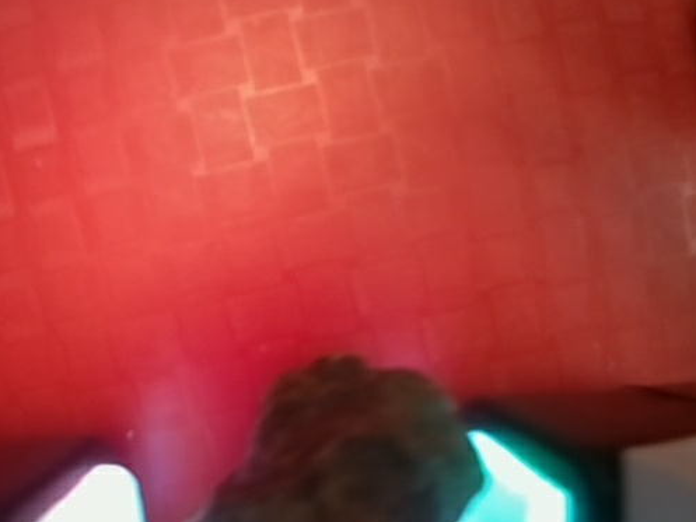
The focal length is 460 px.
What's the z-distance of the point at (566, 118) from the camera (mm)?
74 millimeters
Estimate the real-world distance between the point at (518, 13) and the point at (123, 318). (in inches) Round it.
3 inches
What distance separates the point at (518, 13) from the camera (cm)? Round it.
7 centimeters
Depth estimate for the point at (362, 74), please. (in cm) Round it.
7 centimeters
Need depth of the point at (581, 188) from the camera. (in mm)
75 millimeters
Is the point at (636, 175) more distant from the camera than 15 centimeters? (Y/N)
N
